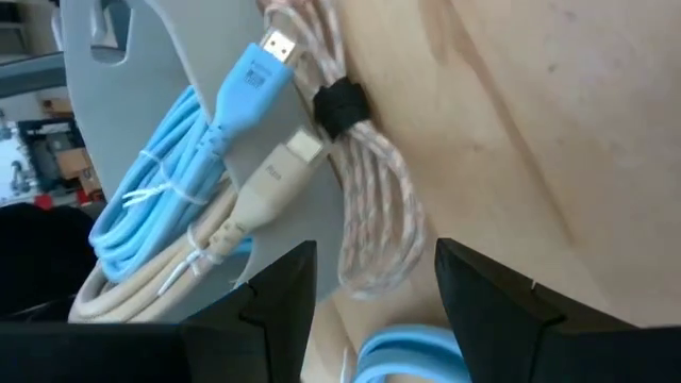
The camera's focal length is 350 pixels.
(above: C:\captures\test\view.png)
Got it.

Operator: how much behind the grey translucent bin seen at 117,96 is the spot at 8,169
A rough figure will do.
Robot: My estimate is 2000 millimeters.
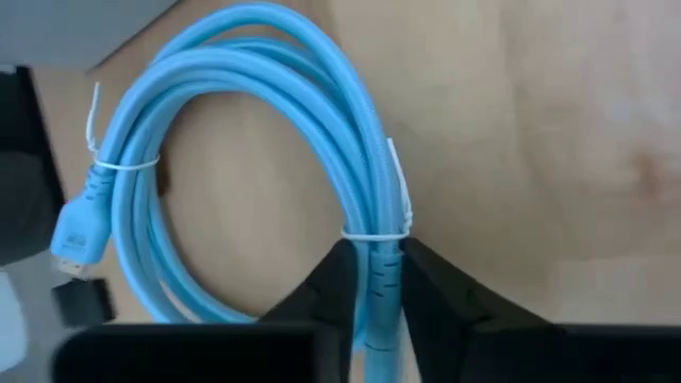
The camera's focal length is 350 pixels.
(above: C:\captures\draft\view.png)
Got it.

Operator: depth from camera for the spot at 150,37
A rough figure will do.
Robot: Close to 148 millimeters.
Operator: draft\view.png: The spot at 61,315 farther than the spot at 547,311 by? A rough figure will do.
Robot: 97 millimeters farther.
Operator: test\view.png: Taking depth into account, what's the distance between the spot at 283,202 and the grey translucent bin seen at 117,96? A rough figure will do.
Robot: Close to 197 millimeters.
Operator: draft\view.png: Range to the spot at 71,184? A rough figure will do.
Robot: Looks like 189 millimeters.
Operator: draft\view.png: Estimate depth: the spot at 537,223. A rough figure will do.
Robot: It's roughly 94 millimeters from the lens.
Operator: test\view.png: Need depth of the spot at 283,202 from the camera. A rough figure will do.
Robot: I'd say 127 millimeters.
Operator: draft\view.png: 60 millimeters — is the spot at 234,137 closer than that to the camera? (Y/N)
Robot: N
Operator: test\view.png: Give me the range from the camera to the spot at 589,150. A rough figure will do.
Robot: Estimated at 96 millimeters.
